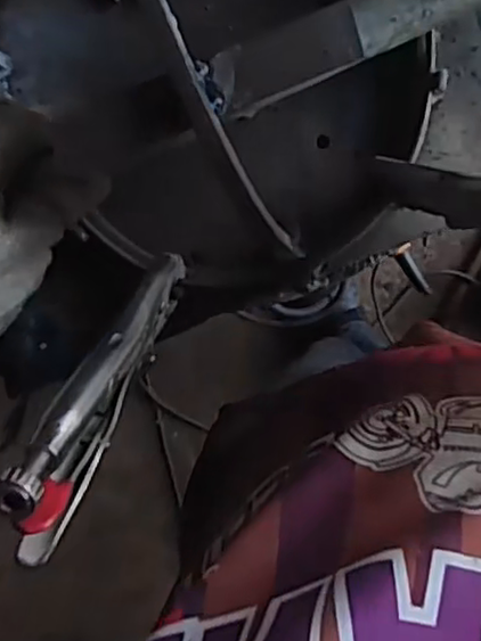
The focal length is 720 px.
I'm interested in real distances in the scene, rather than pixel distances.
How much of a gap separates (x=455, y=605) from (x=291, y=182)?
235 mm

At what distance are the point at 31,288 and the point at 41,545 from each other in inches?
5.07

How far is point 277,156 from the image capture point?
39.8 cm

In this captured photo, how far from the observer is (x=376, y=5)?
0.330m

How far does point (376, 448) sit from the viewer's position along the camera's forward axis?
28.1cm

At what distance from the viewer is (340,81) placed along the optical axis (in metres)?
0.387

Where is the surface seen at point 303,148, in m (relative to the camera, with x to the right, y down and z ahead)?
(0.036, -0.098, 0.397)

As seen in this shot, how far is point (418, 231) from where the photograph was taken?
1.299 ft

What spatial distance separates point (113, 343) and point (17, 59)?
8.40 inches

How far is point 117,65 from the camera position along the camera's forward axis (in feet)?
1.427

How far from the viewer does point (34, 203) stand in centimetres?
35.6

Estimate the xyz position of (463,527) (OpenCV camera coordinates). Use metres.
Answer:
(0.071, 0.064, 0.238)

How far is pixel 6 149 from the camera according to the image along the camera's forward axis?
1.119 ft

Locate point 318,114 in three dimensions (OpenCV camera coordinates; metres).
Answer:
(0.044, -0.118, 0.394)

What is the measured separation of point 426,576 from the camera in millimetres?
230
